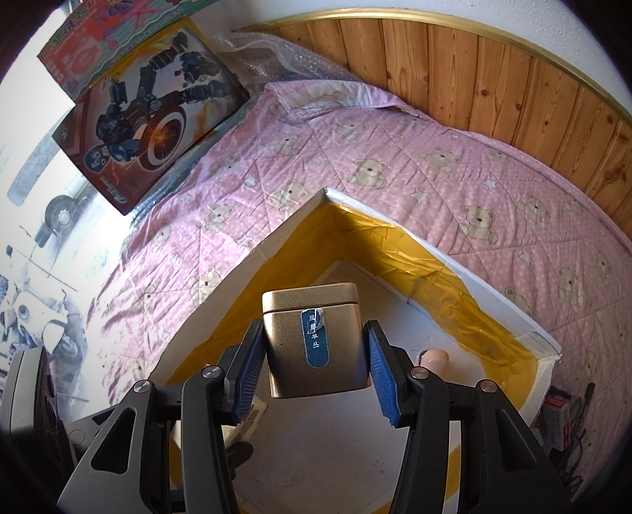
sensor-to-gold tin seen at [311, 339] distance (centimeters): 10.4
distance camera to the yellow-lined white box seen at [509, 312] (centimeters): 11.8
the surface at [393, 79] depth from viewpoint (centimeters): 37.0
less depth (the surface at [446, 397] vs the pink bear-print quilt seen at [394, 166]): surface at [446, 397]
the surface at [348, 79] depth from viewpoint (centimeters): 41.1
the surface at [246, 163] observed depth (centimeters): 41.8
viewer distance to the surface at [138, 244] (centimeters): 39.9
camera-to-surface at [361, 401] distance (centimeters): 21.2
